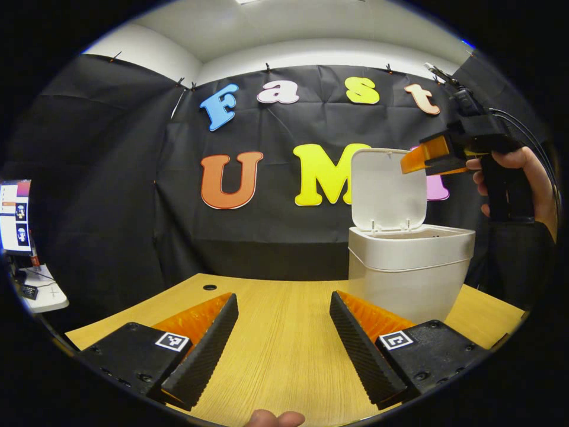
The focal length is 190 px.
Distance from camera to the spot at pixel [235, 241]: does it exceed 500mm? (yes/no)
yes
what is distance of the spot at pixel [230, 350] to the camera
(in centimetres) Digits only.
27.9
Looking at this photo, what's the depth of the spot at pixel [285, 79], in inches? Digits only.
33.7
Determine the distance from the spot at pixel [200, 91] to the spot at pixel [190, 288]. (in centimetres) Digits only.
128.8
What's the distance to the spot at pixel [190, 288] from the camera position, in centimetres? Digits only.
58.7
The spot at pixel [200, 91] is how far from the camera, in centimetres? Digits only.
91.0
